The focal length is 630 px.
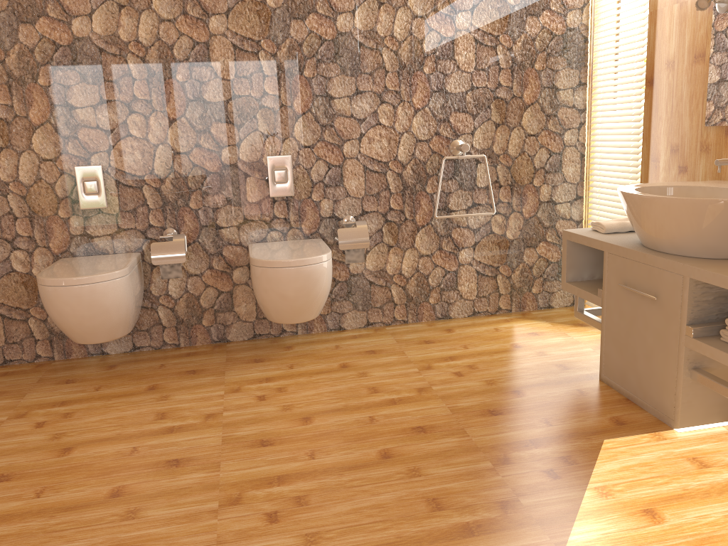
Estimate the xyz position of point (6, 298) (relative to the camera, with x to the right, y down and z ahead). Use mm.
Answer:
(-1687, 123, 2977)

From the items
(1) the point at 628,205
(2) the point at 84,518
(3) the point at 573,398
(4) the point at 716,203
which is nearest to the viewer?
(2) the point at 84,518

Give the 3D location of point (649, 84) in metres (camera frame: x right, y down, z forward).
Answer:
(1.30, -0.85, 2.86)

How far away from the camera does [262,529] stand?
1.69 metres

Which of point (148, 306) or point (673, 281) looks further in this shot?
point (148, 306)

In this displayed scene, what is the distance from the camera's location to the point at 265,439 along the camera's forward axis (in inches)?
86.3

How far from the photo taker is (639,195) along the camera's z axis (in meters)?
2.14

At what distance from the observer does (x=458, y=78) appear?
318 cm

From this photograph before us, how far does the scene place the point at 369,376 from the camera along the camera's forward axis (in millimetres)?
2714

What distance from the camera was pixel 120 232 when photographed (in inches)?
119

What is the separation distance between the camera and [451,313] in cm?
343

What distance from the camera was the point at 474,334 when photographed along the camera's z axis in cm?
320

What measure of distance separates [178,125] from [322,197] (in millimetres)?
761

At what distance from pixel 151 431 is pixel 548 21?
106 inches

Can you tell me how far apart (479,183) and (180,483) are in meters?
2.12

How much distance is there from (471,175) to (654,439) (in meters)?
1.66

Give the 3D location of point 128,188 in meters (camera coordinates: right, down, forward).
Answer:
(-1.11, -0.40, 2.98)

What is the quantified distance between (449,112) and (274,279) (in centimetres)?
127

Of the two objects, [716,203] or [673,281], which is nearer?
[716,203]

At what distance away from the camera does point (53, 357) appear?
10.1ft

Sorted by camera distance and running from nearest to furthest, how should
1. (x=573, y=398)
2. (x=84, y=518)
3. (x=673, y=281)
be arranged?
(x=84, y=518) → (x=673, y=281) → (x=573, y=398)

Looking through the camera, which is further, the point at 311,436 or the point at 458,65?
the point at 458,65

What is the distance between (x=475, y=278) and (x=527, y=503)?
1780 millimetres
